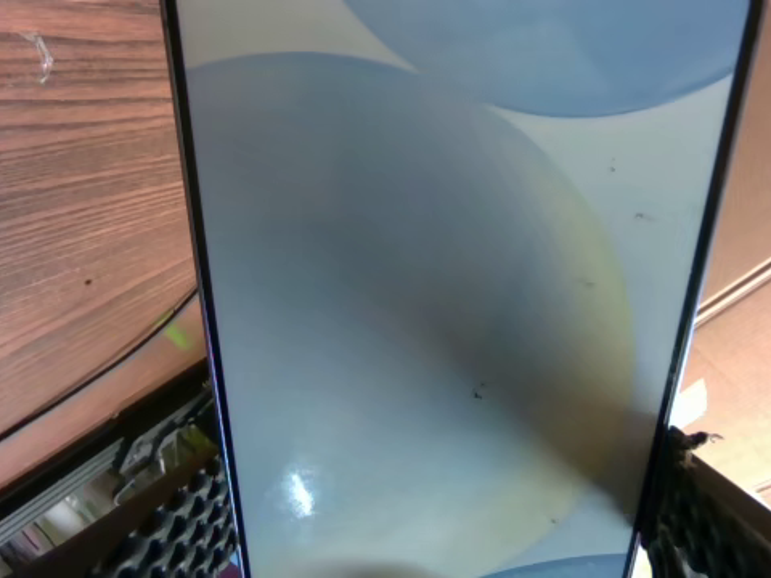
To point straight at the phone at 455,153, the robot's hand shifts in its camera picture up.
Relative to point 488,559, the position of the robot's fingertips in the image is higher.
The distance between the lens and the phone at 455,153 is 2.7 in.
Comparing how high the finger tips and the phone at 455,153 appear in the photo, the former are lower.
